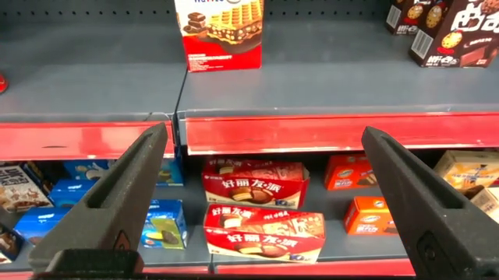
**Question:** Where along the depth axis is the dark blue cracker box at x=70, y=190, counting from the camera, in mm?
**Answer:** Close to 506 millimeters.

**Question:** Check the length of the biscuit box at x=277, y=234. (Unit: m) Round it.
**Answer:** Around 0.22 meters, longest side.

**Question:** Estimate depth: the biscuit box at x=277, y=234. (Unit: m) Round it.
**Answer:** 0.46 meters from the camera.

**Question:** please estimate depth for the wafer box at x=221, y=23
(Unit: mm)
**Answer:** I'd estimate 282 millimeters.

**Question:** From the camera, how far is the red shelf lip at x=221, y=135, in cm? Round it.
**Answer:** The red shelf lip at x=221, y=135 sits about 26 centimeters away.

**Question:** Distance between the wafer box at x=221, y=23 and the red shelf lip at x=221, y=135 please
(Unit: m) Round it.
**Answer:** They're about 0.13 meters apart.

